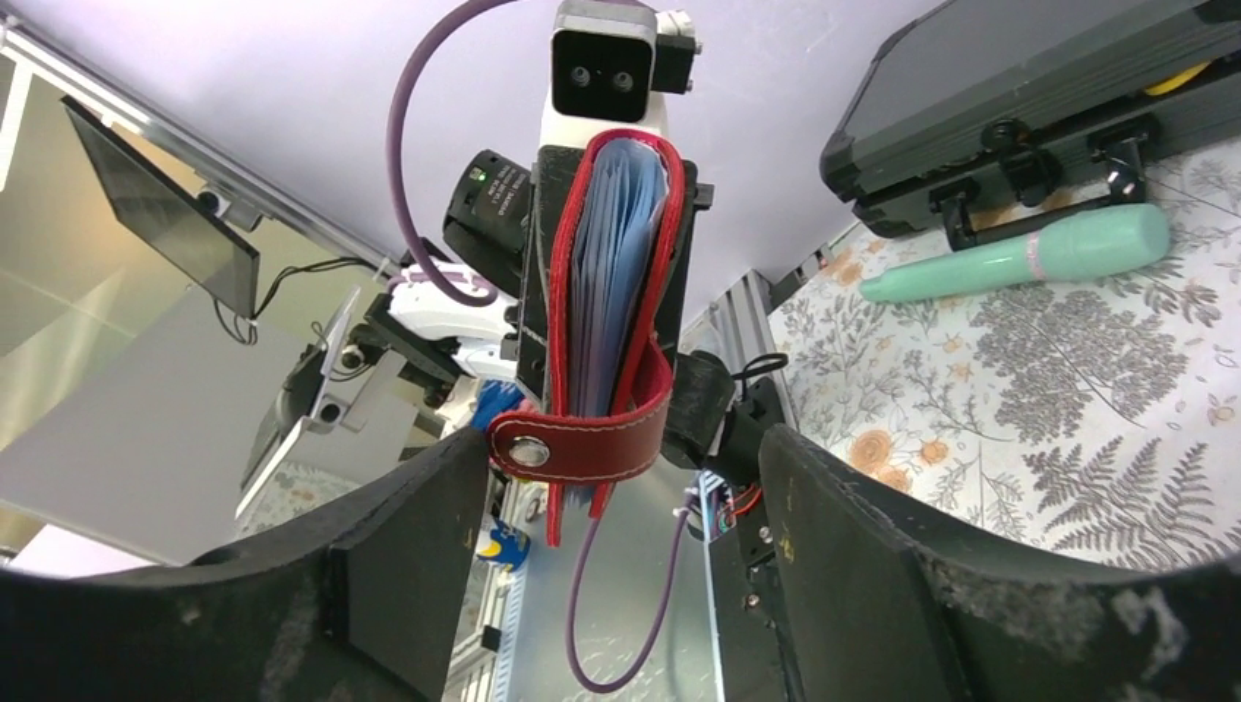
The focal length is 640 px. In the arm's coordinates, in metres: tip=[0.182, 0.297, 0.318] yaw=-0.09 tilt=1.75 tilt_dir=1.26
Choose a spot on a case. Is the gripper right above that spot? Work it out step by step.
Case: at (1006, 84)
Spot straight below the gripper: (623, 435)
Error right in the image ≈ 0.181 m
Error up in the image ≈ 0.356 m
Image right, in the arm's axes = (cos(yaw), sin(yaw)) = (cos(-0.09), sin(-0.09)) = (0.996, -0.090)
Image up, in the arm's axes = (-sin(yaw), cos(yaw)) = (0.090, 0.996)
Move = error right × image right + error up × image up = 0.181 × (0.996, -0.090) + 0.356 × (0.090, 0.996) = (0.212, 0.338) m
Goal = tip + move = (0.182, 0.297) + (0.212, 0.338) = (0.394, 0.635) m
Distance to move = √(0.212² + 0.338²) = 0.399 m
Lined up (within 0.02 m)? 0.399 ≥ 0.02, so no
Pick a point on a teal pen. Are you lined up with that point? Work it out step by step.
Teal pen: at (1114, 240)
Spot straight below the gripper: (623, 435)
Error right in the image ≈ 0.149 m
Error up in the image ≈ 0.248 m
Image right, in the arm's axes = (cos(yaw), sin(yaw)) = (cos(-0.09), sin(-0.09)) = (0.996, -0.090)
Image up, in the arm's axes = (-sin(yaw), cos(yaw)) = (0.090, 0.996)
Move = error right × image right + error up × image up = 0.149 × (0.996, -0.090) + 0.248 × (0.090, 0.996) = (0.171, 0.234) m
Goal = tip + move = (0.182, 0.297) + (0.171, 0.234) = (0.353, 0.531) m
Distance to move = √(0.171² + 0.234²) = 0.290 m
Lined up (within 0.02 m)? 0.290 ≥ 0.02, so no
